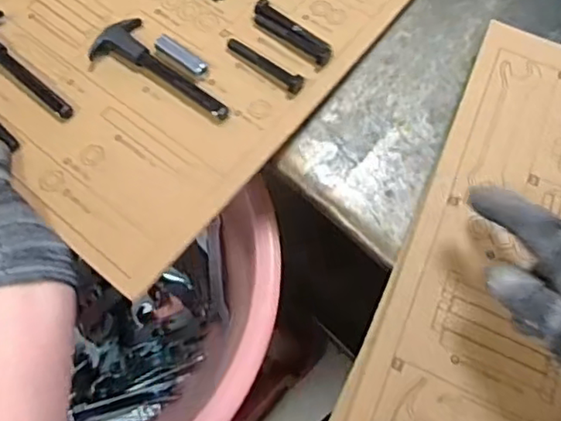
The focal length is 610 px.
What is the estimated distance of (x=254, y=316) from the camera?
52.5cm

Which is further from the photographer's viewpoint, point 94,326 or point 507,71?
point 94,326

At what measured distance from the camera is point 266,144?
0.461 meters

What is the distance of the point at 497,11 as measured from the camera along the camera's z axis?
1.723 ft

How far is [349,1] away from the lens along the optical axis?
51.8 centimetres

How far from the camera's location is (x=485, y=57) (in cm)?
47.2

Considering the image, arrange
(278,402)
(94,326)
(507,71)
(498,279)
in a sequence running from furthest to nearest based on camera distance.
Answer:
(278,402) → (94,326) → (507,71) → (498,279)

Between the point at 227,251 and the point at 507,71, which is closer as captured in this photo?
the point at 507,71

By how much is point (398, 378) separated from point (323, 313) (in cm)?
62.6

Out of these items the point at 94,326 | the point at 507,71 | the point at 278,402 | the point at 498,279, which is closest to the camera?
the point at 498,279

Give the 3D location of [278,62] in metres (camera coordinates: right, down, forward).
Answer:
(-0.001, -0.123, 0.489)

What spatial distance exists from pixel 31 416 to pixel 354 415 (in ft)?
0.626

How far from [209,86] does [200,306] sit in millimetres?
246

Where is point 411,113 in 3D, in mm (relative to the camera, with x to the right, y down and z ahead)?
(106, -80, 493)

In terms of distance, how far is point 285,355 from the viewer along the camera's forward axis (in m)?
1.017

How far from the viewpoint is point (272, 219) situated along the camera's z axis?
0.538 meters

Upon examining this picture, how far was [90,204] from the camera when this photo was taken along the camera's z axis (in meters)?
0.439

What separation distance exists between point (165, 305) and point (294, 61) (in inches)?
12.09

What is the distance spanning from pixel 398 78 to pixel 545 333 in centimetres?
24.7

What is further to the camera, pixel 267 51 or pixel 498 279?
pixel 267 51

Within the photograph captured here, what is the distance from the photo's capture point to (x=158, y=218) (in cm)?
43.3

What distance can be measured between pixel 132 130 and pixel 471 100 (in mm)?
261

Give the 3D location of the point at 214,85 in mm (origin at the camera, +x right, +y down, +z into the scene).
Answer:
(-54, -103, 486)
